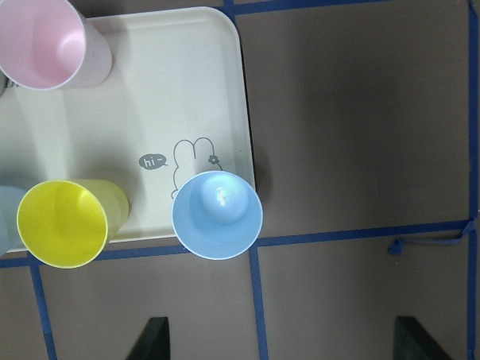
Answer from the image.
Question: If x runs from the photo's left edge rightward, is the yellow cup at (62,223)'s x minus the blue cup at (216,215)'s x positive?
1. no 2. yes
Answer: 1

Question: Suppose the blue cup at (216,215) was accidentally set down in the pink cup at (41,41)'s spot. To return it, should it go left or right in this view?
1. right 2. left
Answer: 1

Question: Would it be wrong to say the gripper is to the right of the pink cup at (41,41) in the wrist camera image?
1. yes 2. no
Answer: 2

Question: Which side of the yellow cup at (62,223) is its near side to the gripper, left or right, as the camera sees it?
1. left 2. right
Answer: 2

